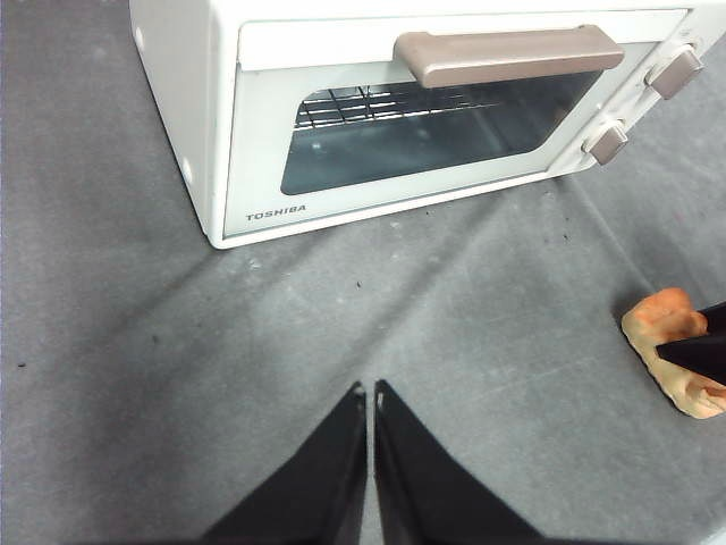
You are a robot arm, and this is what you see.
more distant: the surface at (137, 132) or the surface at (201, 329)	The surface at (137, 132).
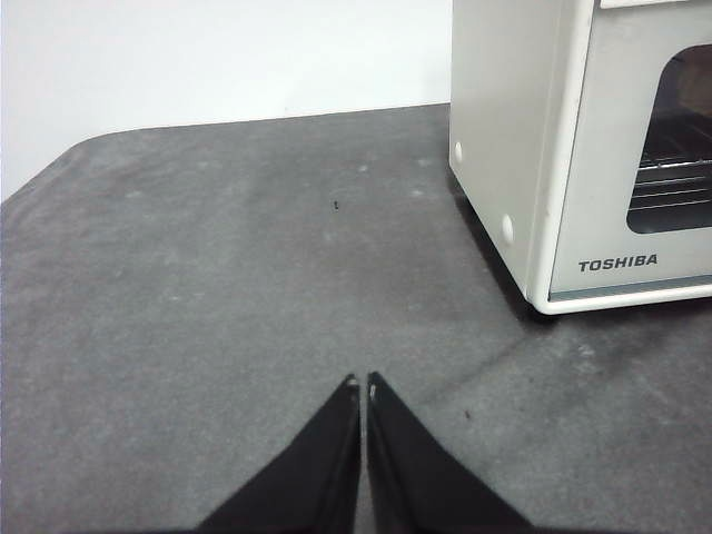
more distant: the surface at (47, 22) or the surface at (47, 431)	The surface at (47, 22).
